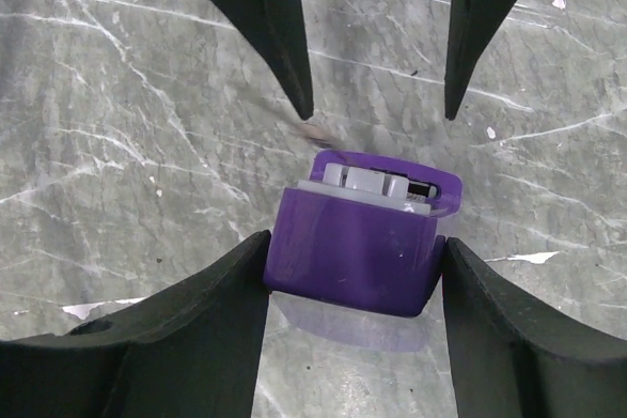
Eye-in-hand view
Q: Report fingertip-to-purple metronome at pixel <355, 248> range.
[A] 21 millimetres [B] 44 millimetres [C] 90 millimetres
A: [B] 44 millimetres
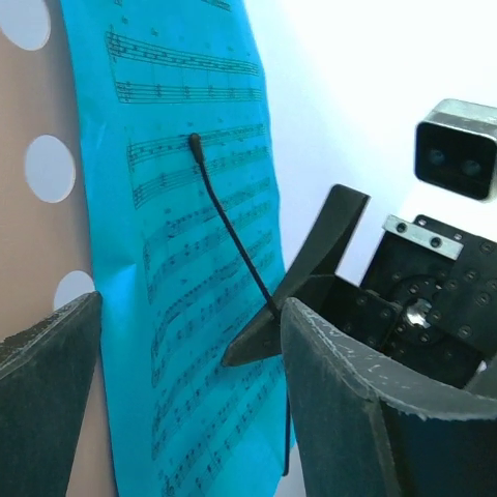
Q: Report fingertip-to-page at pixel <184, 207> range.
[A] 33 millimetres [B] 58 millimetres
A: [B] 58 millimetres
